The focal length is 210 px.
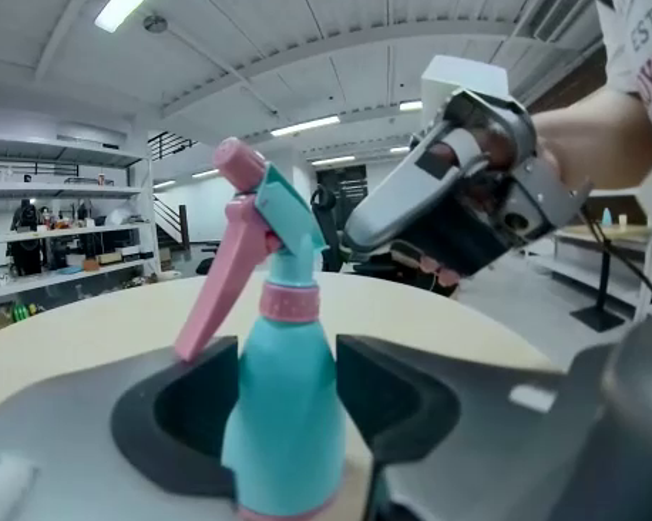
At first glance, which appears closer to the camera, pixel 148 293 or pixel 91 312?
pixel 91 312

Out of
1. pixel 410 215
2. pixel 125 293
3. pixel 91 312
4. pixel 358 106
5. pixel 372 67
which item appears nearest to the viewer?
pixel 410 215

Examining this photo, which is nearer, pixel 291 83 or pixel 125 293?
pixel 125 293

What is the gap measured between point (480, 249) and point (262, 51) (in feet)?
9.352

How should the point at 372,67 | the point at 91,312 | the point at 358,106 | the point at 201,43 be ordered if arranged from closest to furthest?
the point at 91,312 < the point at 201,43 < the point at 372,67 < the point at 358,106

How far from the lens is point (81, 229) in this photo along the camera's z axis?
3.906 feet

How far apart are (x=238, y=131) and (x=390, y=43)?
3323 mm

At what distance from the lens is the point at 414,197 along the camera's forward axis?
0.133m

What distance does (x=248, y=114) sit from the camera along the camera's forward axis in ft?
10.027

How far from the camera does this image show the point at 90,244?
2674mm

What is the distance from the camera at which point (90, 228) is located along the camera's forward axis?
4.220 ft

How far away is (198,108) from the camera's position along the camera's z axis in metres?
2.480

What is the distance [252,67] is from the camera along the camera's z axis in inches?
71.55

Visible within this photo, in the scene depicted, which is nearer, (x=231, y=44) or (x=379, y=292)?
(x=379, y=292)

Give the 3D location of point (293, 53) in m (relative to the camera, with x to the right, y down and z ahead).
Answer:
(-0.246, -2.254, 1.695)

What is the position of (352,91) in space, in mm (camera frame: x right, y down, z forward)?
(526, -2624, 2812)

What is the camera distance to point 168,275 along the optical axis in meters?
2.076

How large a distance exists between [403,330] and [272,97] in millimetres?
3597

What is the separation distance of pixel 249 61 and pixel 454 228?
9.700 feet

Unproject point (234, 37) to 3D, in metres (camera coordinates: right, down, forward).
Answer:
(-0.822, -2.243, 1.337)

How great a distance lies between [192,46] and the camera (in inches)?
50.11

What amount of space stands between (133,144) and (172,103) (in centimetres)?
88.3

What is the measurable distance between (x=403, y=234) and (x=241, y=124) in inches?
174.78
